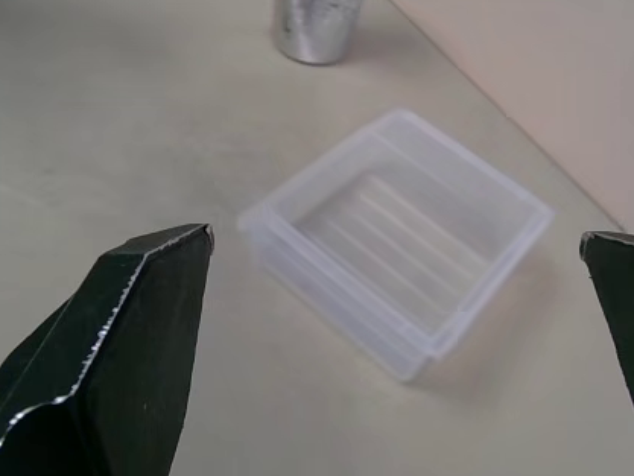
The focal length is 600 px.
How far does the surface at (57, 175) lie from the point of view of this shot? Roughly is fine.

It's 29 centimeters away.

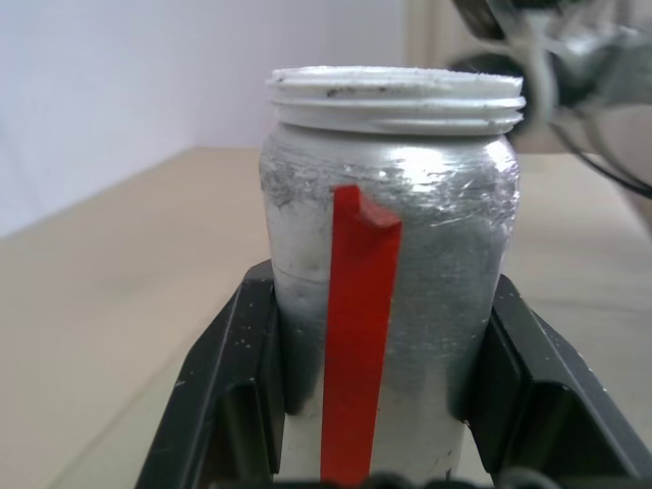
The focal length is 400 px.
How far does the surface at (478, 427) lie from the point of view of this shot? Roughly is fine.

It's 7 centimeters away.

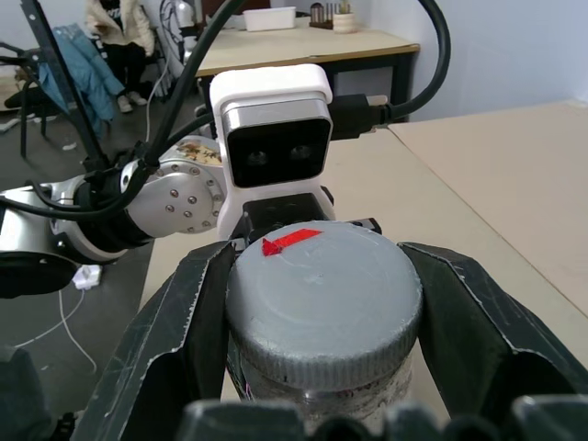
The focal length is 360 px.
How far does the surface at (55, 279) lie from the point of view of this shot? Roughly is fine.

It's 27 centimeters away.

